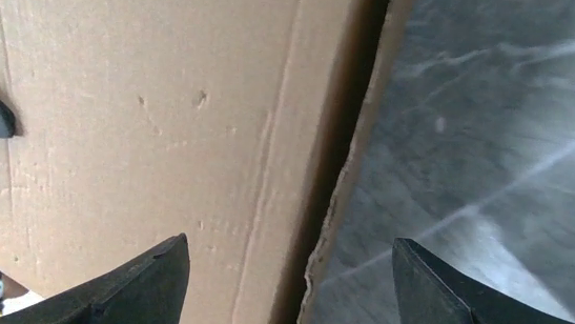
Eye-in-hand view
Q1. Measured only along the gripper's pointing direction, how far away from the fingertips is the box near 171,55? Answer in a sentence.
A1. I'd say 0.048 metres.

Q2. Is the gripper lined up with the box near 171,55 to within 0.028 metres?
A2. no

